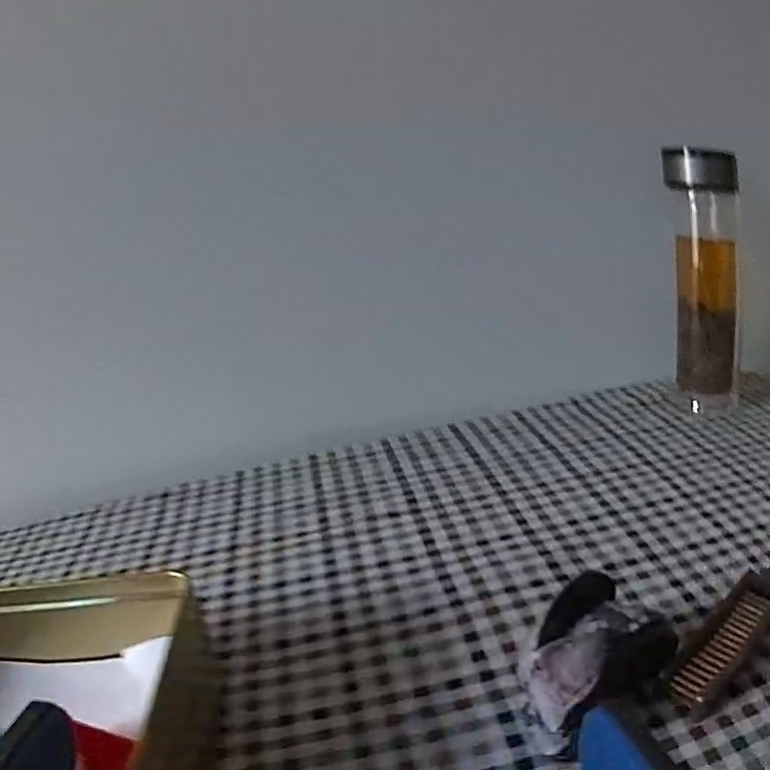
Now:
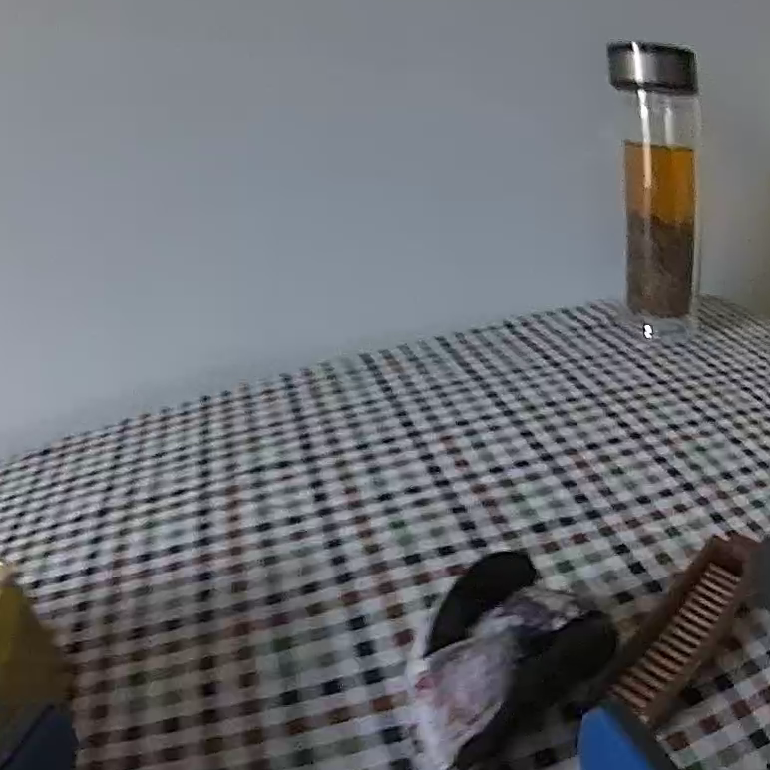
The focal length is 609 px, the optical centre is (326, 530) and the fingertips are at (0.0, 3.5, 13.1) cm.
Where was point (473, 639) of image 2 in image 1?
[571, 636]
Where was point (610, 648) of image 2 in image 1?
[671, 651]
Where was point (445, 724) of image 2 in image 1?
[555, 694]
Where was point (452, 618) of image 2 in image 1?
[555, 622]
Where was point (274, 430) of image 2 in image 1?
[381, 486]
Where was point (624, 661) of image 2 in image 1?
[680, 663]
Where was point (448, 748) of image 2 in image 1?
[558, 712]
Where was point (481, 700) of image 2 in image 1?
[581, 678]
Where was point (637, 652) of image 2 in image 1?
[690, 655]
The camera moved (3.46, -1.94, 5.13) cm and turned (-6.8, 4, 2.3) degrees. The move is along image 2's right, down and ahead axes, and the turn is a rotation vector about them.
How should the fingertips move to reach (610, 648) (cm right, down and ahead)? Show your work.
Match in image 1: (671, 651)
Lens distortion: large, but it has little effect on this depth
With the camera's turn undone = (671, 651) rotated by (6.8, -4, -2.3) degrees = (615, 562)
Parallax in y = 562 - 648 = -86 px
Pixels from centre = 562 - 530 = 32 px
Depth = (focal length × move down - pixels from centre × move ahead) / parallax = (609 × (-1.94) - 32 × 5.13) / (-86) = (-1181.46 - 164.16) / (-86) = -1345.62 / (-86) = 15.6 cm
Right of the camera ≈ 8.0 cm
Down from the camera ≈ 3.3 cm
Offset = (right, down, depth) - fingertips = (8.0, 3.3, 15.6) - (0.0, 3.5, 13.1) = (8.0, -0.2, 2.5) cm
Between the fingers? no
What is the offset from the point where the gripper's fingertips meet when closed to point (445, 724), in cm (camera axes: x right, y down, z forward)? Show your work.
Match in image 1: (555, 694)
Lens distortion: large, but it has little effect on this depth
With the camera's turn undone = (555, 694) rotated by (6.8, -4, -2.3) degrees = (508, 608)
Parallax in y = 608 - 724 = -116 px
Pixels from centre = 608 - 530 = 78 px
Depth = (focal length × move down - pixels from centre × move ahead) / parallax = (609 × (-1.94) - 78 × 5.13) / (-116) = (-1181.46 - 400.14) / (-116) = -1581.6 / (-116) = 13.6 cm
Right of the camera ≈ 2.8 cm
Down from the camera ≈ 4.6 cm
Offset = (right, down, depth) - fingertips = (2.8, 4.6, 13.6) - (0.0, 3.5, 13.1) = (2.8, 1.1, 0.5) cm
Between the fingers? maybe
